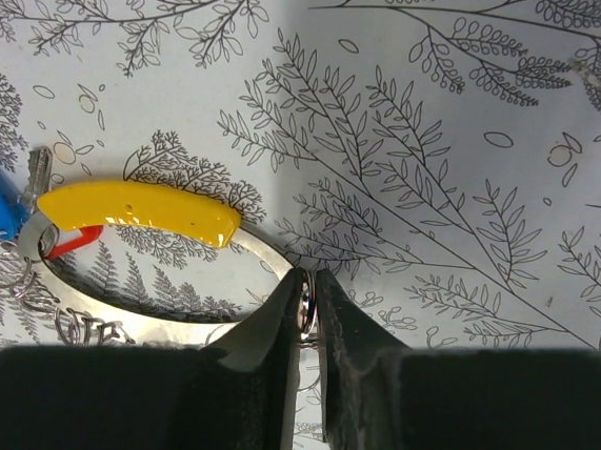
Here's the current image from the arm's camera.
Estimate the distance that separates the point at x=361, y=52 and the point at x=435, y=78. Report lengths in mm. 20 millimeters.
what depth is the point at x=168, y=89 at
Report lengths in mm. 129 millimeters.
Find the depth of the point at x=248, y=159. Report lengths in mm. 134 millimeters.
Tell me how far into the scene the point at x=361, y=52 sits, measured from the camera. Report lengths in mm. 107 millimeters.
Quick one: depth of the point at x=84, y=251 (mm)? 183 millimeters.
